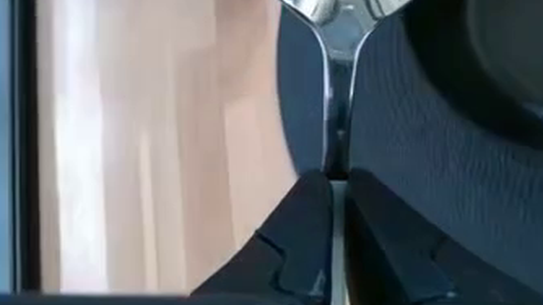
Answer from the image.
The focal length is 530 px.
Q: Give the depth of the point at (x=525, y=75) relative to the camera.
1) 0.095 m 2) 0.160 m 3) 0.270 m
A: 3
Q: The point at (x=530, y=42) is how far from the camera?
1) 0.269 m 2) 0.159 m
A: 1
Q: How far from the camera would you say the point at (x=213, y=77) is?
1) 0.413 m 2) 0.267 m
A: 1
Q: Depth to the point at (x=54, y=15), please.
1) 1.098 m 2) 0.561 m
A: 2
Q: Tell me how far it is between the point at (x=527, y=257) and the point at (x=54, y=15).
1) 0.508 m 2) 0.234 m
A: 1
